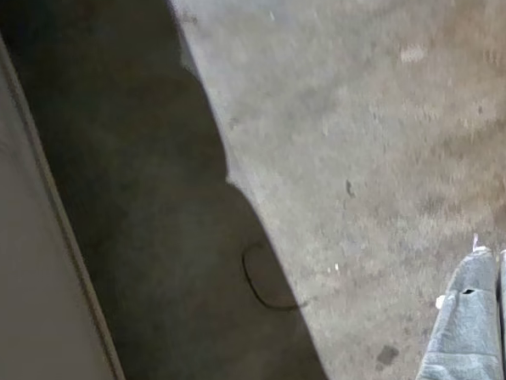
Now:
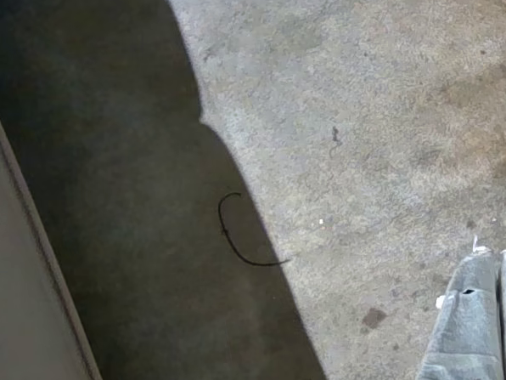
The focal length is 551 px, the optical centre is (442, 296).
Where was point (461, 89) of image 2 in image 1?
[461, 143]
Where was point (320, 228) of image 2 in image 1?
[336, 273]
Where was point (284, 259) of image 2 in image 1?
[303, 303]
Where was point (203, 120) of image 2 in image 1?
[229, 179]
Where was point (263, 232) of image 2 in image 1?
[283, 279]
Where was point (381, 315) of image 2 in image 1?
[394, 353]
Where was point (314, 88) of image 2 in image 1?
[329, 148]
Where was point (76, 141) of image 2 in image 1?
[114, 203]
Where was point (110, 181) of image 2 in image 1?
[144, 237]
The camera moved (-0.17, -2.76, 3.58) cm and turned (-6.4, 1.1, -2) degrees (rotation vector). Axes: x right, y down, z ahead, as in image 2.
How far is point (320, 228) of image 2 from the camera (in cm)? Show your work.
In image 1: (336, 273)
Lens distortion: small
With the camera's turn undone = (336, 273) rotated by (6.4, -1.1, 2) degrees = (326, 207)
Shift in y = 207 − 228 = -21 px
Pixels from centre = 207 − 296 = -89 px
Depth = (focal length × move down − pixels from centre × move ahead) ÷ shift = (551 × (-2.76) − (-89) × 3.58) ÷ (-21) = (-1520.76 − (-318.62)) ÷ (-21) = -1202.14 ÷ (-21) = 57.2 cm
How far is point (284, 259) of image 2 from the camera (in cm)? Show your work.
In image 1: (303, 303)
Lens distortion: small
With the camera's turn undone = (303, 303) rotated by (6.4, -1.1, 2) degrees = (292, 236)
Shift in y = 236 − 259 = -23 px
Pixels from centre = 236 − 296 = -60 px
Depth = (focal length × move down − pixels from centre × move ahead) ÷ shift = (551 × (-2.76) − (-60) × 3.58) ÷ (-23) = (-1520.76 − (-214.8)) ÷ (-23) = -1305.96 ÷ (-23) = 56.8 cm
